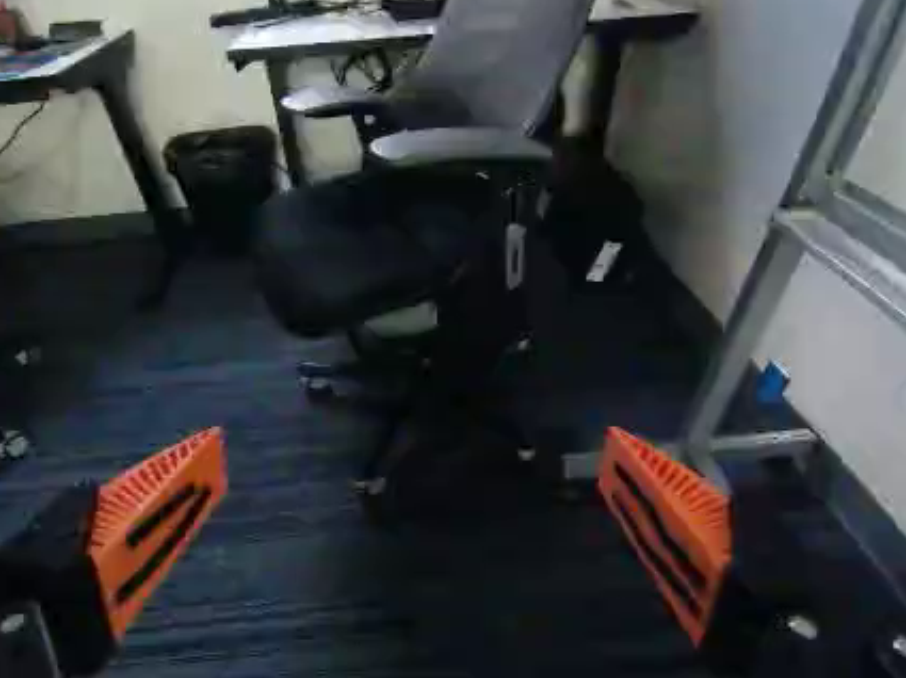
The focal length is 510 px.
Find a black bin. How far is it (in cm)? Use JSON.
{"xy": [222, 169], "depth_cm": 175.9}
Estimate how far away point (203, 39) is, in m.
1.704
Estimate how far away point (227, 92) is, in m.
1.816
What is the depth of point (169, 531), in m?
0.158
